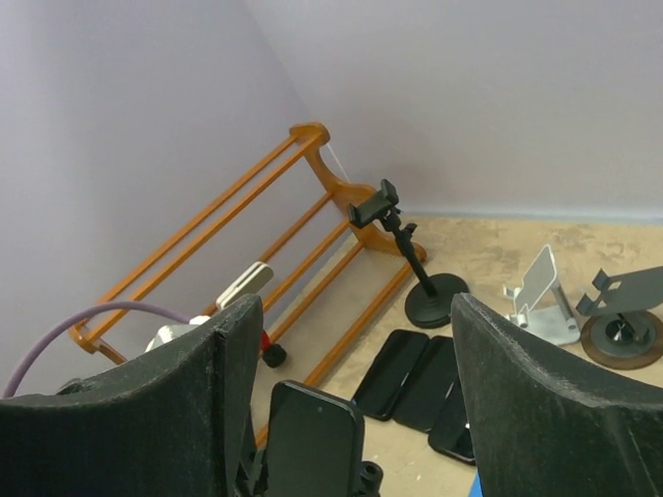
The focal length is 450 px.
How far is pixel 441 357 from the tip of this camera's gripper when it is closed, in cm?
53.3

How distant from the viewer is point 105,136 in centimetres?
75.9

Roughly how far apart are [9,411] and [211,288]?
2.707 feet

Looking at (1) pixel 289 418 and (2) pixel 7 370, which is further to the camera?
(2) pixel 7 370

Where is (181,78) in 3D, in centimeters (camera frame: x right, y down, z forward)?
(-26.6, -30.4, 82.5)

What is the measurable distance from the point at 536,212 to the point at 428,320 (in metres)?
0.28

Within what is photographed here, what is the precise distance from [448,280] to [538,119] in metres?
0.29

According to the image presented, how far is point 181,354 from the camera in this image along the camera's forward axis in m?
0.09

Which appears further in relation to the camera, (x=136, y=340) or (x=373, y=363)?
(x=136, y=340)

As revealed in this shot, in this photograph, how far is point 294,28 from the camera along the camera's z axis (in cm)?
84.0

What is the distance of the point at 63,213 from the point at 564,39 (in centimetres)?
76.7

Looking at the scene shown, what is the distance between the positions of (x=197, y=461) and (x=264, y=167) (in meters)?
0.74

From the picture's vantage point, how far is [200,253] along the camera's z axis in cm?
83.1

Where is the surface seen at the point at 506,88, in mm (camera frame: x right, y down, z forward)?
(260, -238, 653)

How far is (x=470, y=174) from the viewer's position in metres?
0.82

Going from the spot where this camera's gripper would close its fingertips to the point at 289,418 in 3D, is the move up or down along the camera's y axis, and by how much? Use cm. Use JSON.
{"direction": "down", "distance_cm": 8.5}

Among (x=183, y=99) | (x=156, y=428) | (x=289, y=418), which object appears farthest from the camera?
(x=183, y=99)

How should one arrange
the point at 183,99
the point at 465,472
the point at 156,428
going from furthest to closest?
the point at 183,99, the point at 465,472, the point at 156,428

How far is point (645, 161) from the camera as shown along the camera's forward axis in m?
0.59

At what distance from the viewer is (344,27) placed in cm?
76.4

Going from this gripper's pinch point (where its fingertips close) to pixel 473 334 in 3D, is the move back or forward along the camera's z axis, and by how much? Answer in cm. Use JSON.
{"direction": "back", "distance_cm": 3.3}

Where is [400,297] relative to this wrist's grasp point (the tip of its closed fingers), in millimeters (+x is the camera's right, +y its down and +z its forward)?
(116, 70, 650)

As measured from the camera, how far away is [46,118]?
2.327 ft

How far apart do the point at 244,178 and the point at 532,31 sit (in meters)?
0.49

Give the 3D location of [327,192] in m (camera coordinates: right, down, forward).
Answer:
(-0.005, -0.108, 0.872)

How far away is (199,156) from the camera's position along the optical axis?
85.8 cm
